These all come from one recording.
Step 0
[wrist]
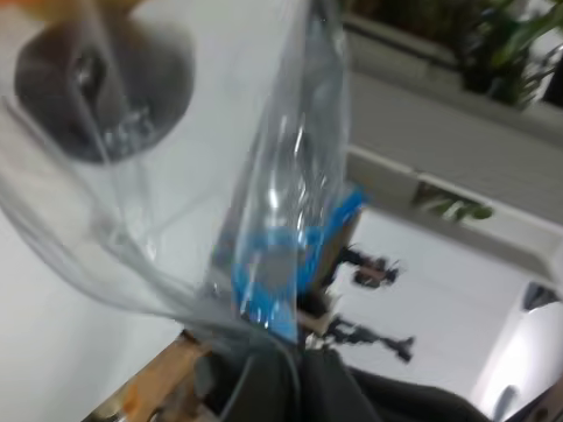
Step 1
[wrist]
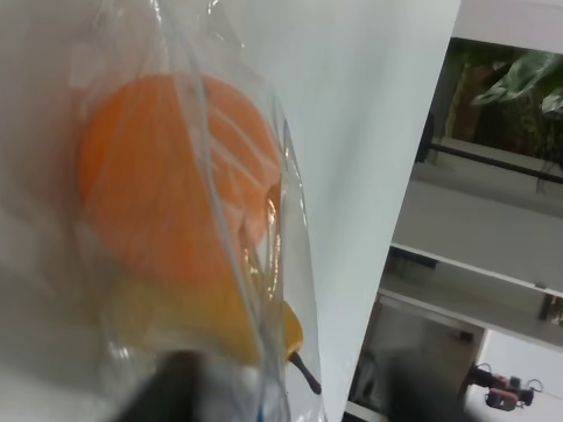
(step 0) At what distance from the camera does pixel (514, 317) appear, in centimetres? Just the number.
474

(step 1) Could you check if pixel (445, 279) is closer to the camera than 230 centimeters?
No.

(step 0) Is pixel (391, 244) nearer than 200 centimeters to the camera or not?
No.

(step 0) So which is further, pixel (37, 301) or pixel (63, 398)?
pixel (63, 398)

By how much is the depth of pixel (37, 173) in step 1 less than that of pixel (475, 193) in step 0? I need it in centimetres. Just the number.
331

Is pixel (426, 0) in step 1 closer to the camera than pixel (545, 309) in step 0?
Yes.

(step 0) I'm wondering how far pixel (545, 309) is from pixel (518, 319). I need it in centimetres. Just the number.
20

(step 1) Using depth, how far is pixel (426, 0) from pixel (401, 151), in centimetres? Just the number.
16

